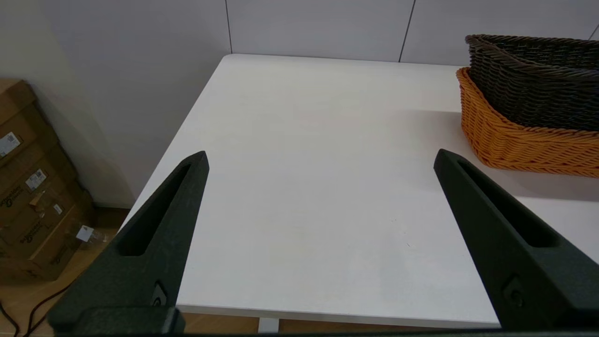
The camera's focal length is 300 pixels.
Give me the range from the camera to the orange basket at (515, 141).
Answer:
39.7 centimeters
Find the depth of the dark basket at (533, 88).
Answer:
36.5 centimeters
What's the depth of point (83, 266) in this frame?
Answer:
104.7 centimeters
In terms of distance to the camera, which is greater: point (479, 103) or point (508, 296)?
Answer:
Point (479, 103)
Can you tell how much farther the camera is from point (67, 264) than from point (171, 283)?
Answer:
97.5 centimeters
